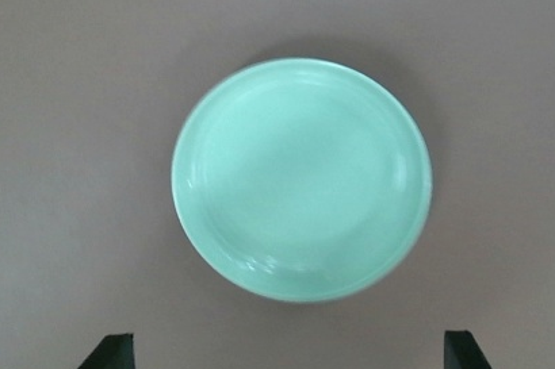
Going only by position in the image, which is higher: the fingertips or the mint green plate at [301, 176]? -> The mint green plate at [301, 176]
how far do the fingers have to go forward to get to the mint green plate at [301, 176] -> Roughly 26.3 centimetres
